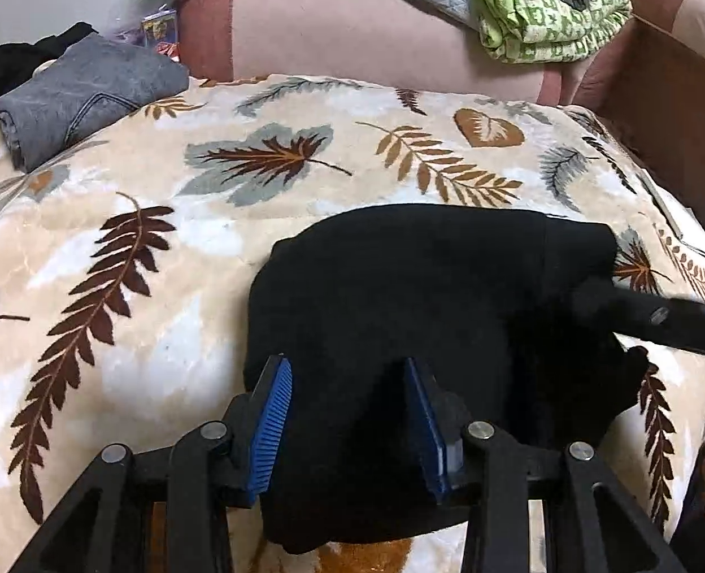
**Question:** How far does the point at 614,141 lie from the point of view of this shot? Measure in centimetres. Round it.
**Answer:** 56 cm

**Question:** If I'm looking through this camera, how far away is the green cloth at 540,12? Measure in centimetres. Round it.
**Answer:** 40 cm

**Question:** Give me the range from the camera to the leaf-patterned blanket at 149,266. Measure in centimetres. Round it.
**Answer:** 20 cm

